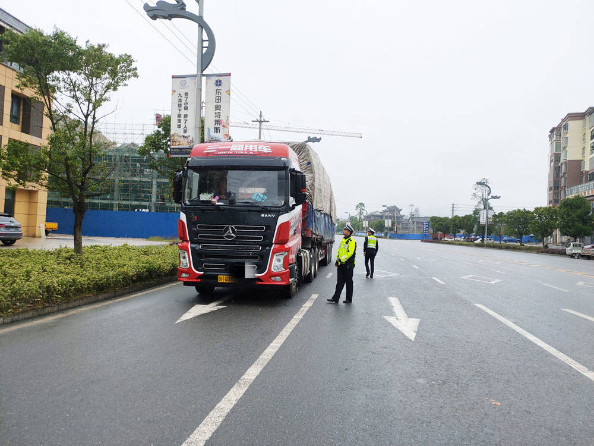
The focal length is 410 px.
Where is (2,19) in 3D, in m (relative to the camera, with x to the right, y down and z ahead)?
(-16.83, -11.61, 23.48)

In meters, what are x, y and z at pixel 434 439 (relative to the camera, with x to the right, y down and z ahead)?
(1.01, 1.59, 3.02)

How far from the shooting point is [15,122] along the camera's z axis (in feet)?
80.7

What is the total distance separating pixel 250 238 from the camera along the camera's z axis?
770 cm

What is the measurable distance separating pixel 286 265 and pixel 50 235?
29375mm

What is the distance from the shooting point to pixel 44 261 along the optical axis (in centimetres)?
979

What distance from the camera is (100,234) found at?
34906 mm

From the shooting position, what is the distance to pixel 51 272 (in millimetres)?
8164

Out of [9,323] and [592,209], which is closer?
[9,323]

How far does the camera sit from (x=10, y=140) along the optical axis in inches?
401

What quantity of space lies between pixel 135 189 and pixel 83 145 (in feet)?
109

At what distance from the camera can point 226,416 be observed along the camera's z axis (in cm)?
326

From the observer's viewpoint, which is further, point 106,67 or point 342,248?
point 106,67

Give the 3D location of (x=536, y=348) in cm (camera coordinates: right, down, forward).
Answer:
(321, 168, 551)

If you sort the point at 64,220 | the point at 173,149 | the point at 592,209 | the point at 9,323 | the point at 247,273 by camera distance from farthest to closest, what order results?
1. the point at 592,209
2. the point at 64,220
3. the point at 173,149
4. the point at 247,273
5. the point at 9,323

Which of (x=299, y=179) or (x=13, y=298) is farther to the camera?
(x=299, y=179)

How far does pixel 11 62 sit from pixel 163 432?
11836mm

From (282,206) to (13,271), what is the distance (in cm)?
519

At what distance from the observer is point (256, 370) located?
4348mm

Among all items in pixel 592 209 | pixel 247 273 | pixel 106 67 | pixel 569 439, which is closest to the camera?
pixel 569 439

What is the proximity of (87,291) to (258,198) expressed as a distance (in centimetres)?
375

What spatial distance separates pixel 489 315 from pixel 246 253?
471 cm

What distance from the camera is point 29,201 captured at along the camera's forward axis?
2616 cm
